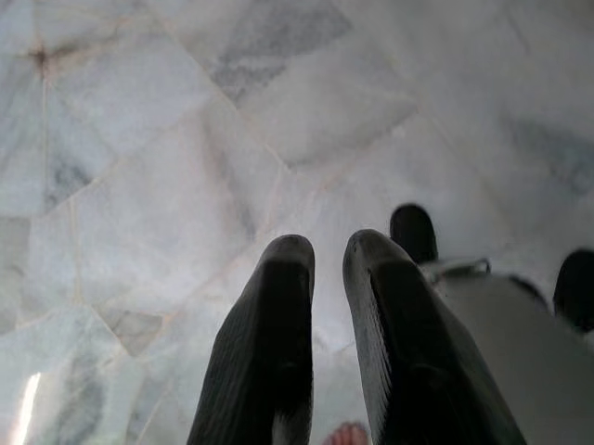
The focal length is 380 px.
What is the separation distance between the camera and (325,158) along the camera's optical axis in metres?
0.660

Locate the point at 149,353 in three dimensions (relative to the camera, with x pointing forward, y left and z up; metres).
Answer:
(0.732, 0.293, -0.258)

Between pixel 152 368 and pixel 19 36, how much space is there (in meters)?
0.738

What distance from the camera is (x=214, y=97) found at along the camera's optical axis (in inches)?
27.18

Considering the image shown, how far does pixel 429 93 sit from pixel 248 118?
31.7 centimetres

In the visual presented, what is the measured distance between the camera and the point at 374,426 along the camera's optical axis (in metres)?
0.070

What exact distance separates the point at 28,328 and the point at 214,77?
2.110 feet

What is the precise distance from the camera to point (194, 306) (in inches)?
28.02

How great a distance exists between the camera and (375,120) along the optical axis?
645 mm

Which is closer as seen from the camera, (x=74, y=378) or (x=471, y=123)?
(x=471, y=123)

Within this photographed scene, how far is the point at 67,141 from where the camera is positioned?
29.52 inches

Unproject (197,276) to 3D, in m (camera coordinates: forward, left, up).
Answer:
(0.710, 0.194, -0.103)

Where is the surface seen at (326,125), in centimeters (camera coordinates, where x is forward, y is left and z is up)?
(65.7, -4.6, 16.9)

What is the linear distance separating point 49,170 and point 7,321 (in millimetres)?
333

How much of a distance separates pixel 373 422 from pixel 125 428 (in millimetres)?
851

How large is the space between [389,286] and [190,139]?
69.0 cm

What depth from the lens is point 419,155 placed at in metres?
0.636

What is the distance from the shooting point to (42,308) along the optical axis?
770 mm

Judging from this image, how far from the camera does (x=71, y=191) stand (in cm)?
75.1

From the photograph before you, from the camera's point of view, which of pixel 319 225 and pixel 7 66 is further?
pixel 7 66

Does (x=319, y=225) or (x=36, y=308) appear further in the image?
(x=36, y=308)
